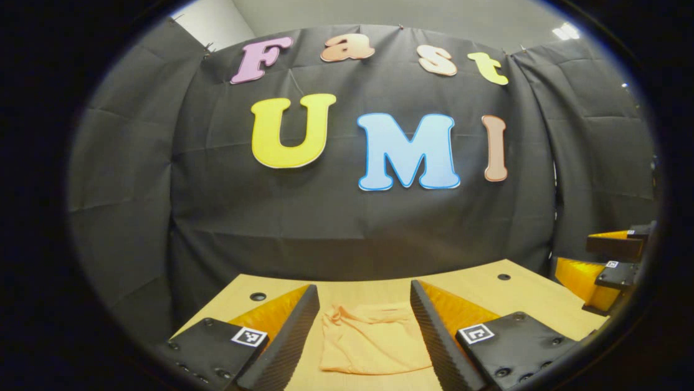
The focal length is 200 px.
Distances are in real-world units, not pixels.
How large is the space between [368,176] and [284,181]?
309 mm

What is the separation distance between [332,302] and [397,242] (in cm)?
32.7

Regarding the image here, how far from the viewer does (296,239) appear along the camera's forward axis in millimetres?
706

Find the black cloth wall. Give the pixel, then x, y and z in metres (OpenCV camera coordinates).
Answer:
(363, 229), at (0.057, 0.135, 0.690)

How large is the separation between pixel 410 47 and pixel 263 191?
1033mm

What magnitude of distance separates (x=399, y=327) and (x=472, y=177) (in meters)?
0.66

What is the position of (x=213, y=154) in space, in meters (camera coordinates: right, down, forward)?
(-0.571, -0.197, 0.697)

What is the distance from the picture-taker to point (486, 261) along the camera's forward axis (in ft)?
2.20

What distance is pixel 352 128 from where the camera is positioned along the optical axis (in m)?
0.71

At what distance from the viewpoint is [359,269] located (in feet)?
2.27

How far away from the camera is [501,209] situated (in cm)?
66.6

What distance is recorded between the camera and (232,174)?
70.7 centimetres

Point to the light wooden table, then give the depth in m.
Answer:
[469,282], 0.546 m

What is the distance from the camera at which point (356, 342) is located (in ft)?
1.08

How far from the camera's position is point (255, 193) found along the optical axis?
28.09 inches

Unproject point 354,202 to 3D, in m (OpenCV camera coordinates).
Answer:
(0.027, 0.027, 0.698)

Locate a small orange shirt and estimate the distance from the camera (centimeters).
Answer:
[372,341], 33.2 centimeters
